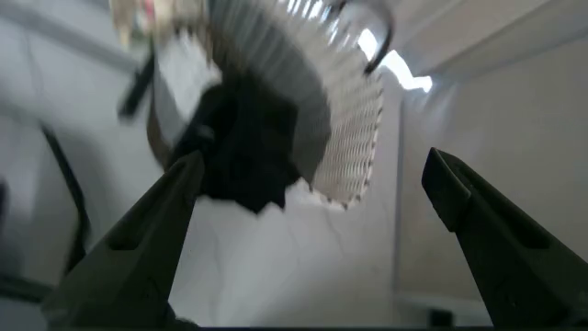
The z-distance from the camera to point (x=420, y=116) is one hundred eighteen centimetres.
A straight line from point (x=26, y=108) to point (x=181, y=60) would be fifty centimetres long.
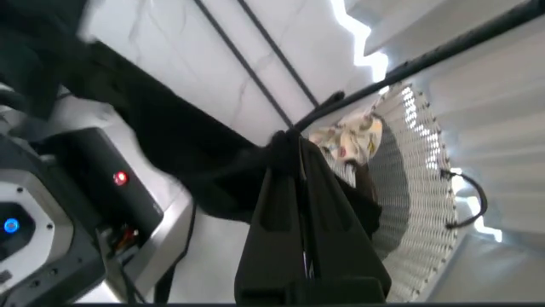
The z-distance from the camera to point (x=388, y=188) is eighty-six centimetres.
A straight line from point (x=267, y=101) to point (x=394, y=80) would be forty-nine centimetres long.
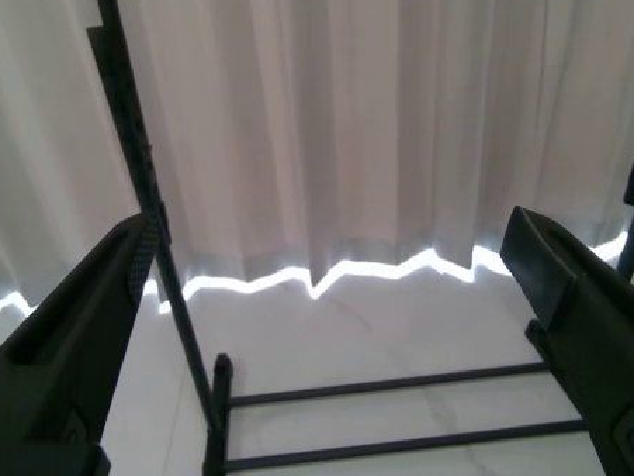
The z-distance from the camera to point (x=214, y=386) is ninety-three centimetres.
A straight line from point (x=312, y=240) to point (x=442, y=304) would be thirty-six centimetres long.
